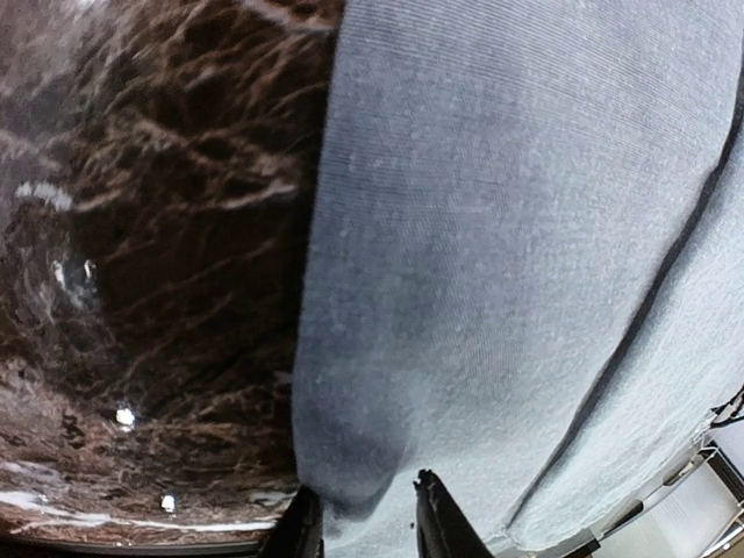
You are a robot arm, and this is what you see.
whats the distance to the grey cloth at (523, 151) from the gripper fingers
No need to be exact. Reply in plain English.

Around 0.09 meters, I'd say.

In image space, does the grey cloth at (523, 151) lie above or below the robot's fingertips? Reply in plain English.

The grey cloth at (523, 151) appears above the robot's fingertips in the frame.

